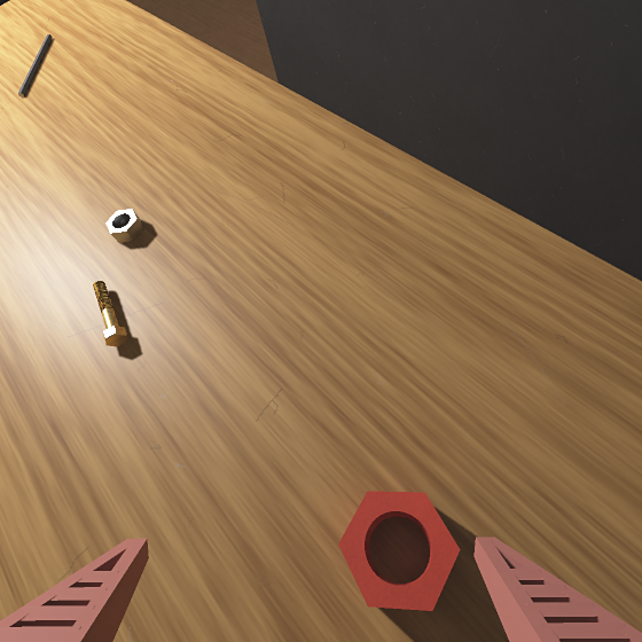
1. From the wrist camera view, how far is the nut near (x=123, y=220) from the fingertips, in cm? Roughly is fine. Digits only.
21
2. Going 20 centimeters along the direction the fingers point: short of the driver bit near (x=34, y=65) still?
Yep.
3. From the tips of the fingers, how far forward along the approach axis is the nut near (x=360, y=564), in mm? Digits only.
20
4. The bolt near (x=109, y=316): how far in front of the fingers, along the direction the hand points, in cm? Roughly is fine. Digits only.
11
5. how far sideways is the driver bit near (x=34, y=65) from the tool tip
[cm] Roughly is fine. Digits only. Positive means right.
-22
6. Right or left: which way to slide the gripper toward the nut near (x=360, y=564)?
right
